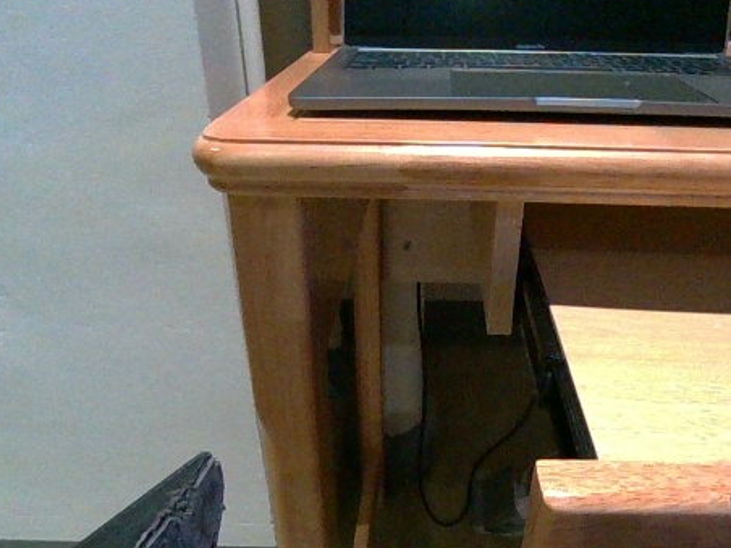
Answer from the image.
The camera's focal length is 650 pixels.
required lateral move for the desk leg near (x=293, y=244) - left
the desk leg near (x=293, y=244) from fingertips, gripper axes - left by 7.3 cm, then down by 5.1 cm, then forward by 23.6 cm
